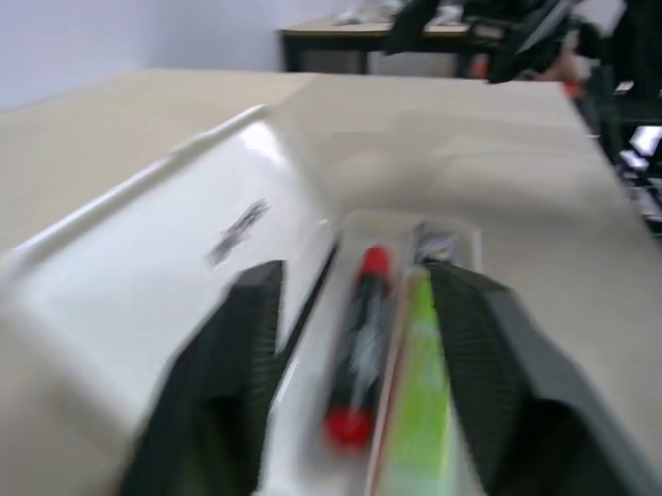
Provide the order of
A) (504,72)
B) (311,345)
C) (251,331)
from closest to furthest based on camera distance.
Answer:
(251,331), (311,345), (504,72)

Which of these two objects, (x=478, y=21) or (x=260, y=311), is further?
(x=478, y=21)

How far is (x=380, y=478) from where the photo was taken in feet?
0.447

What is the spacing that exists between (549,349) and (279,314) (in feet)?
0.172

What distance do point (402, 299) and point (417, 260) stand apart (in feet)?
0.125

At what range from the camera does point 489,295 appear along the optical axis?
7.5 cm

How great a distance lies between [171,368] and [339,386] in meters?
0.108

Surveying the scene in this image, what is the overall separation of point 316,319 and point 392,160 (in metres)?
0.228

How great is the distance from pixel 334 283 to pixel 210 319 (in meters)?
0.160

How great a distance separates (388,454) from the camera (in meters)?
0.142

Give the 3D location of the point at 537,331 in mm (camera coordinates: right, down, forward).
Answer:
(35, 14, 68)

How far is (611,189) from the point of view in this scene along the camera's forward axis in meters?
0.333

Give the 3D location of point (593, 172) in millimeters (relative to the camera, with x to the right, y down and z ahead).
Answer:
(243, -71, 367)

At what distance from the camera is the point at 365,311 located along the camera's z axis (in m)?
0.200

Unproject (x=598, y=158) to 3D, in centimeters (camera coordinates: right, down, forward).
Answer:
(27.3, -9.2, 40.5)

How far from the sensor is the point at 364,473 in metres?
0.146

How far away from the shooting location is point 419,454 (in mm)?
140

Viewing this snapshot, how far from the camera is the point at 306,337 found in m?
0.202

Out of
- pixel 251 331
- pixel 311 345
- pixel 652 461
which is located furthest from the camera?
pixel 311 345

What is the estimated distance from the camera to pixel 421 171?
37.0cm

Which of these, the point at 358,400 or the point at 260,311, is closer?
the point at 260,311

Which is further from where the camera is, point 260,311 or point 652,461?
point 652,461
